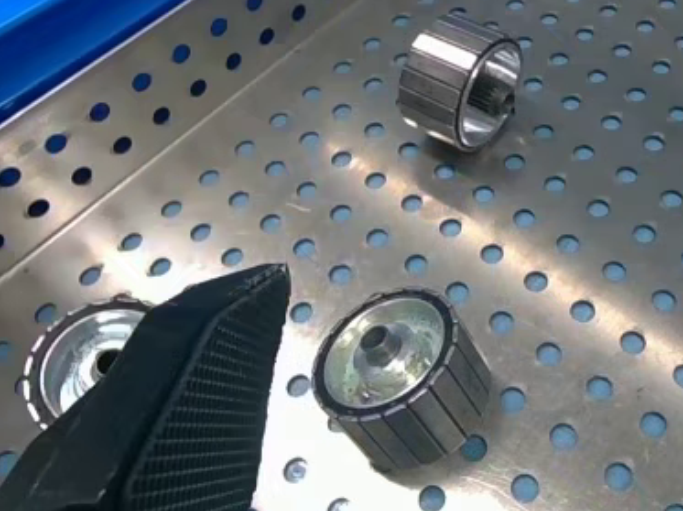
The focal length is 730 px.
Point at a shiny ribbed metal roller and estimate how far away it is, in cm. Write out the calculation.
Position in the image: (401, 378)
Endpoints: (352, 312), (455, 450)
Size in pixels = √((455 − 352)² + (450 − 312)²) = 172 px
Physical size ≈ 4.2 cm
Distance from the camera = focal length × physical size / size in pixels = 730 × 4.2 / 172 = 17.8 cm
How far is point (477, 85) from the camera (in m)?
0.228
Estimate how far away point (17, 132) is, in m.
0.208
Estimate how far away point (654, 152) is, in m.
0.236
